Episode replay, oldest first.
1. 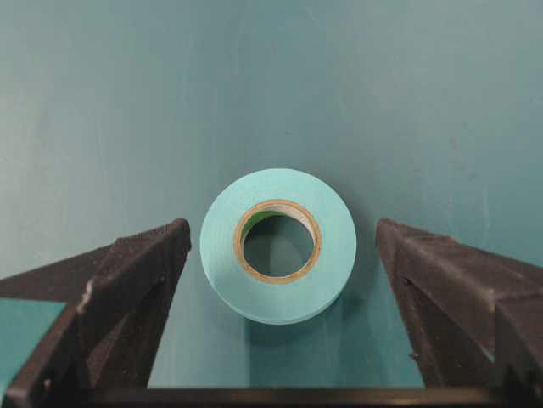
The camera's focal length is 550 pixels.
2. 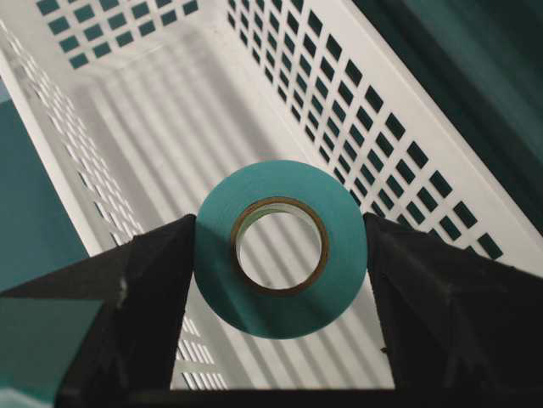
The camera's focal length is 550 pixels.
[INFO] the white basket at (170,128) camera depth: 35 cm
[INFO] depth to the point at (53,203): 33 cm
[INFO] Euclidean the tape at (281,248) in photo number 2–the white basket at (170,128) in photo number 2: 10 cm
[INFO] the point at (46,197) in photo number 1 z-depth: 21 cm
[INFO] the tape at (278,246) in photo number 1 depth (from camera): 20 cm
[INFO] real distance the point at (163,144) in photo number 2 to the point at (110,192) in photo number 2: 7 cm
